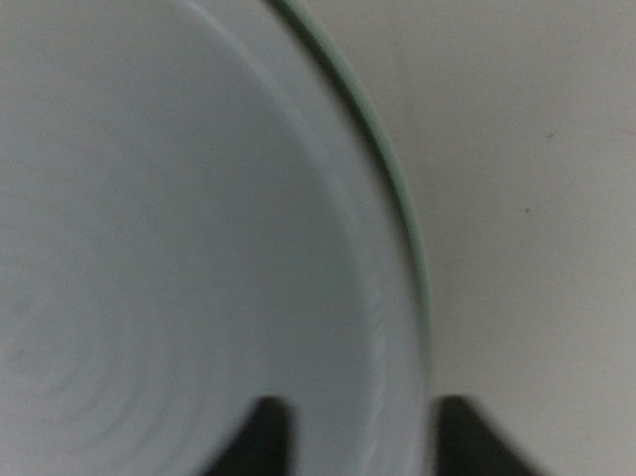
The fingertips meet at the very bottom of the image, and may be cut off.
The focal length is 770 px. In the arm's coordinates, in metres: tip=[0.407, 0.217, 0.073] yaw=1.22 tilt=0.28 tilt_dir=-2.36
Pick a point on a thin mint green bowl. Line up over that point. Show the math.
Thin mint green bowl: pixel (364, 124)
Where the gripper would land: (412, 337)
Gap right in the image: about -0.011 m
Gap up in the image: about 0.047 m
Image right, in the arm's axes = (cos(yaw), sin(yaw)) = (cos(1.22), sin(1.22)) = (0.344, 0.939)
Image up, in the arm's axes = (-sin(yaw), cos(yaw)) = (-0.939, 0.344)
Move = gap right * image right + gap up * image up = -0.011 * (0.344, 0.939) + 0.047 * (-0.939, 0.344) = (-0.048, 0.006) m
New position = tip + move = (0.407, 0.217) + (-0.048, 0.006) = (0.359, 0.223) m
Length of the move = sqrt((-0.048)^2 + 0.006^2) = 0.048 m
Already lined up (within 0.02 m)? 0.048 >= 0.02, so no
